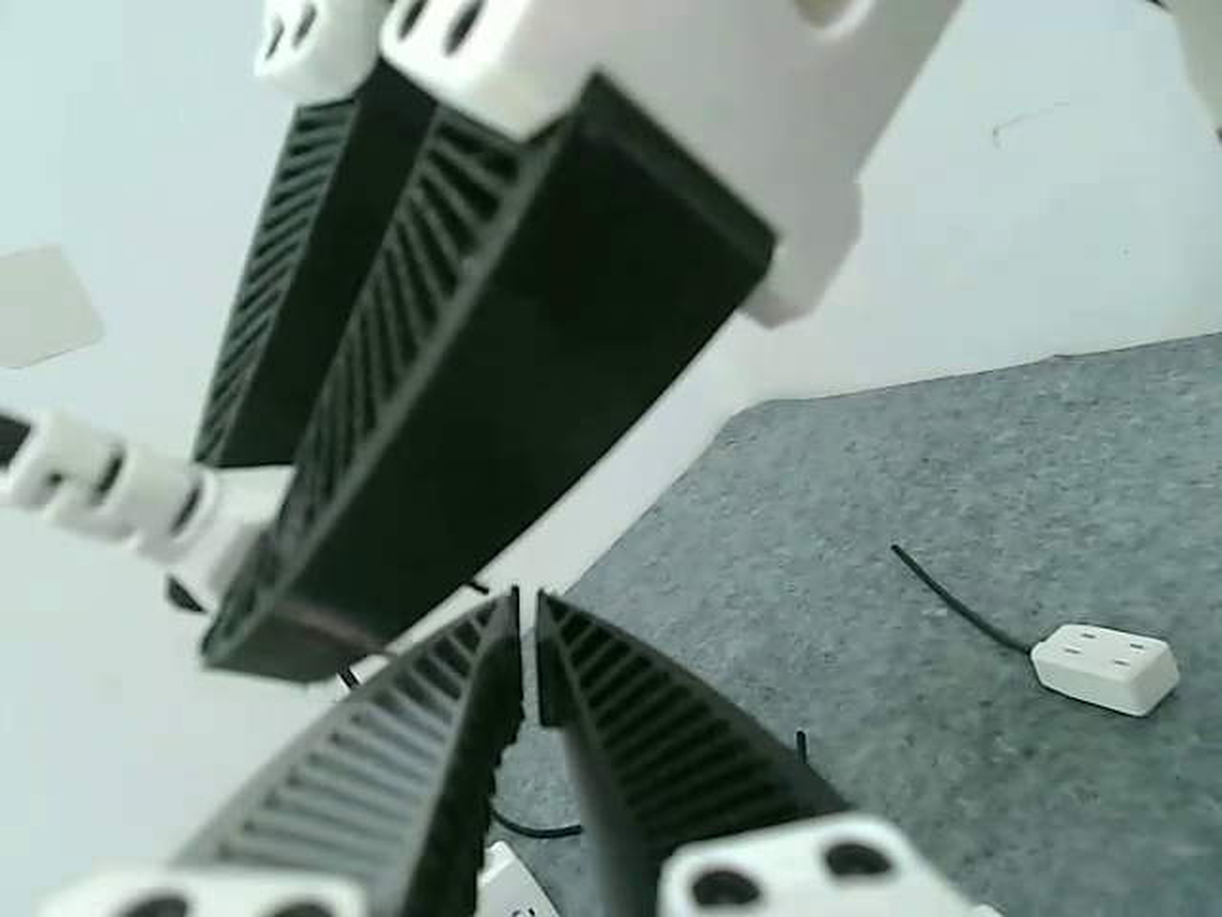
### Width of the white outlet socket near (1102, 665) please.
About 3.3cm

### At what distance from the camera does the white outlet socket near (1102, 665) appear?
About 36.5cm

